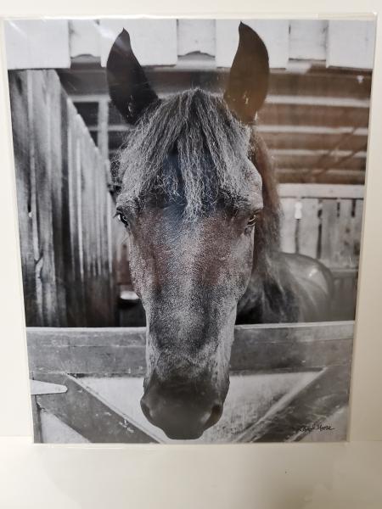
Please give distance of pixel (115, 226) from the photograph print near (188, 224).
4.7cm
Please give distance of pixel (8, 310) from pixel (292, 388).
19.3cm
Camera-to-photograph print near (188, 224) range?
28.9cm
